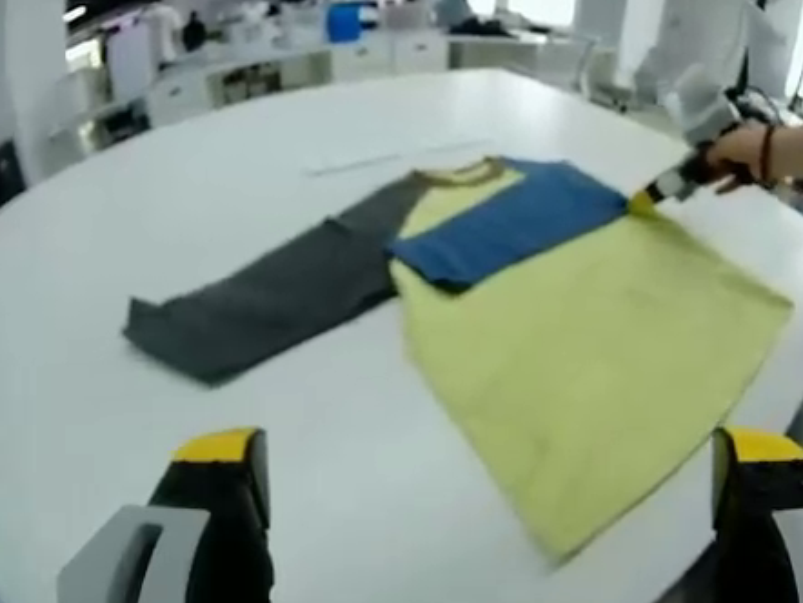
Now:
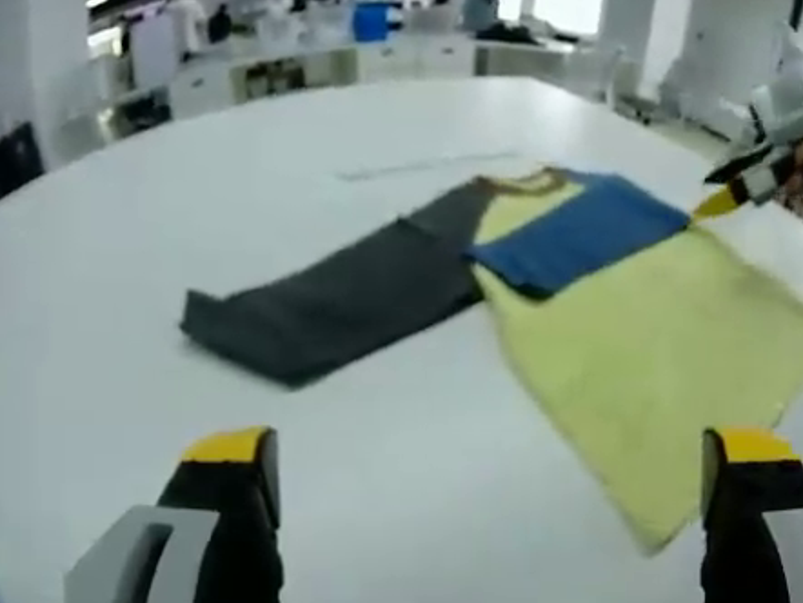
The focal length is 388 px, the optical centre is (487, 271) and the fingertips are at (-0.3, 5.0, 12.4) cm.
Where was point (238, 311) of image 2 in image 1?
[172, 316]
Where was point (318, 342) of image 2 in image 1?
[237, 342]
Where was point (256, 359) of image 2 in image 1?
[183, 360]
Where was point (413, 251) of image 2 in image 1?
[335, 250]
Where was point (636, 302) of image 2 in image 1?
[567, 289]
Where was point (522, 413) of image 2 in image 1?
[426, 413]
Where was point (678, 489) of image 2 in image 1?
[593, 495]
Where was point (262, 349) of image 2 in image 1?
[189, 351]
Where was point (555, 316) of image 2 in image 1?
[470, 311]
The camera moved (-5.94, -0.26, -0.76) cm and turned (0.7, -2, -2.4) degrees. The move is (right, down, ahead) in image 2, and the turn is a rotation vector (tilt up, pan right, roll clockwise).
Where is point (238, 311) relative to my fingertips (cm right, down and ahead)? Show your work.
Match in image 1: (172, 316)
Lens distortion: too large to triangulate
Depth by eye ~ 26.3 cm
Right of the camera ~ -19.9 cm
Down from the camera ~ 3.2 cm
From the fingertips = (right, down, depth) - fingertips = (-19.9, 3.2, 26.3) - (-0.3, 5.0, 12.4) = (-19.6, -1.8, 13.9) cm
Would closing now pinch that exact spot? no
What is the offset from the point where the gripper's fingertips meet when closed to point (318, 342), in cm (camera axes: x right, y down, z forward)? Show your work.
Match in image 1: (237, 342)
Lens distortion: too large to triangulate
Depth by eye ~ 26.2 cm
Right of the camera ~ -12.4 cm
Down from the camera ~ 5.2 cm
From the fingertips = (right, down, depth) - fingertips = (-12.4, 5.2, 26.2) - (-0.3, 5.0, 12.4) = (-12.1, 0.2, 13.8) cm
Would closing now pinch that exact spot? no
